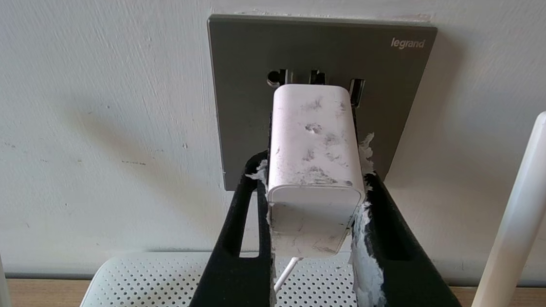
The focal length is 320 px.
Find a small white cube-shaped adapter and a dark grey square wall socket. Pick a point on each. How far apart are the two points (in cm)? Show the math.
Small white cube-shaped adapter: at (315, 196), depth ≈ 9.9 cm
Dark grey square wall socket: at (270, 50), depth ≈ 12.4 cm
Difference in the image plane ≈ 5.8 cm
Depth difference = 12.4 - 9.9 = 2.5 cm
Straight-line distance = √(difference in the image plane² + depth difference²) = √(5.8² + 2.5²) = 6.3 cm
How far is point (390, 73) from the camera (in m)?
0.131
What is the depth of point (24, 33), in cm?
13.1
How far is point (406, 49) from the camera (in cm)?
12.4
